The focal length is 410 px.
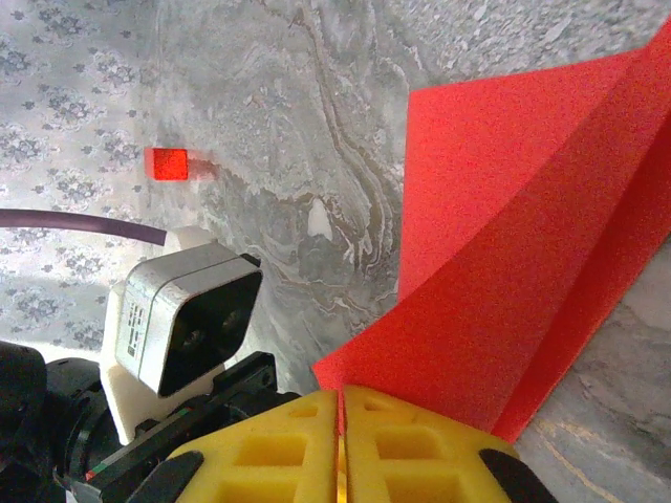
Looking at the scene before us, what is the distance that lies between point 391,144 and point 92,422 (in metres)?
0.17

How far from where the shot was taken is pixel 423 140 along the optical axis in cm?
12.1

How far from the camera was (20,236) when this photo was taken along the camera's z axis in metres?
0.58

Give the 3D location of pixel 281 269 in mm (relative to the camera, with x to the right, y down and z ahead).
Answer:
(-30, 10, 222)

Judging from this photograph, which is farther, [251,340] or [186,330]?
[251,340]

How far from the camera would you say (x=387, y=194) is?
0.460ft

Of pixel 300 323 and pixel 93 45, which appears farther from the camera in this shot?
pixel 93 45

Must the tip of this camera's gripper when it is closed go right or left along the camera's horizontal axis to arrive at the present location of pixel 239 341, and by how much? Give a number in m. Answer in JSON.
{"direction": "left", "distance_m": 0.040}

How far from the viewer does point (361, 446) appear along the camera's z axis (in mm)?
65

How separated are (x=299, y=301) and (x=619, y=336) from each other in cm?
14.6

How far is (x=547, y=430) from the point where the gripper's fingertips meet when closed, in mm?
50

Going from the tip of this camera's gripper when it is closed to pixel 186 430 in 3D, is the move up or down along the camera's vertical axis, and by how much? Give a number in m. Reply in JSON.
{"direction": "down", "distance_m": 0.029}

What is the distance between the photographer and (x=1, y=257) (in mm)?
573

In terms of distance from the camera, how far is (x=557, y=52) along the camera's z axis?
8.7 centimetres

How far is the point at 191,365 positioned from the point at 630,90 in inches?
5.47

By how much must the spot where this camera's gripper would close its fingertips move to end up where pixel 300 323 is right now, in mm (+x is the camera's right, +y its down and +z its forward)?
(-20, 1, 115)

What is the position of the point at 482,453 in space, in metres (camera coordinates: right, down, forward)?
(0.022, 0.031, 0.062)

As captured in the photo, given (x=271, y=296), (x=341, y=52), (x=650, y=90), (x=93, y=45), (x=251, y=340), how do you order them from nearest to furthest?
1. (x=650, y=90)
2. (x=341, y=52)
3. (x=271, y=296)
4. (x=251, y=340)
5. (x=93, y=45)

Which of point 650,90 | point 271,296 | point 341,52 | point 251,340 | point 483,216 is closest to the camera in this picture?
point 650,90

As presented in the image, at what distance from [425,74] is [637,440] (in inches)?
4.09

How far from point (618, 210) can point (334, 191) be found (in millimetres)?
108

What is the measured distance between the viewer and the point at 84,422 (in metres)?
0.18

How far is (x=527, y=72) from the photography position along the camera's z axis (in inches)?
3.60

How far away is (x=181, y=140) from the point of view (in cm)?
40.2

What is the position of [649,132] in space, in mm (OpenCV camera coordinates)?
(55, -21, 71)

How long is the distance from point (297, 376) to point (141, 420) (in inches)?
3.28

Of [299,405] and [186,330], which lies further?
[186,330]
